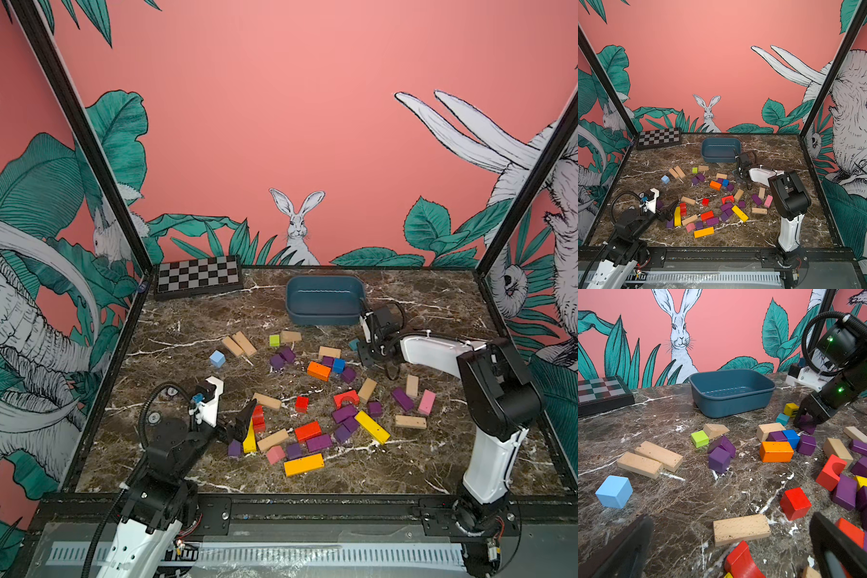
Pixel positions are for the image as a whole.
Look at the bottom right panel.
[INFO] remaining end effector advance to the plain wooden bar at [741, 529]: 7 centimeters
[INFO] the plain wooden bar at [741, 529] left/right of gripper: right
